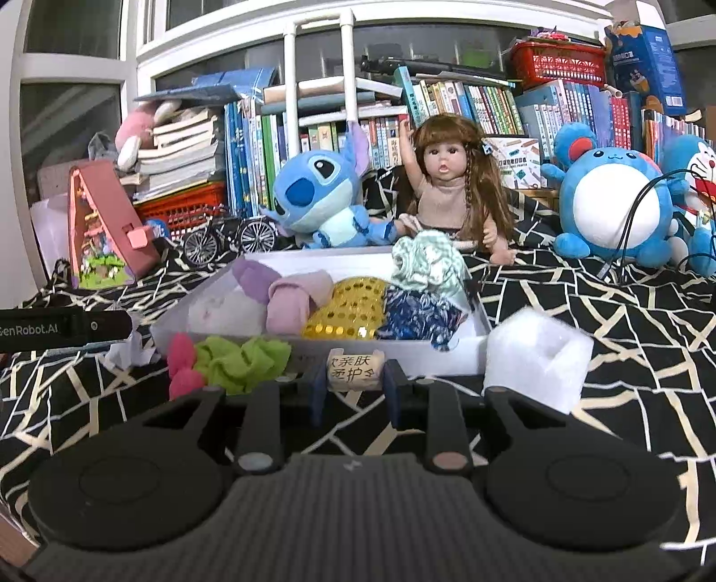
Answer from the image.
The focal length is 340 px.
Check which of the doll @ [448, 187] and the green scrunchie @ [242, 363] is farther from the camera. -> Probably the doll.
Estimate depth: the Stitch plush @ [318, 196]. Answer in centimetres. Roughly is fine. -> 49 centimetres.
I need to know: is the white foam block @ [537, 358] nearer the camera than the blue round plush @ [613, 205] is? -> Yep.
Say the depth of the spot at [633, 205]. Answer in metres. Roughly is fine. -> 0.33 metres from the camera.
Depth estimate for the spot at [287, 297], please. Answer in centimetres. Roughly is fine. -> The spot at [287, 297] sits about 31 centimetres away.
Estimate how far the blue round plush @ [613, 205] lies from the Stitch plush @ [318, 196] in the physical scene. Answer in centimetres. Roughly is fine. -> Roughly 45 centimetres in a straight line.
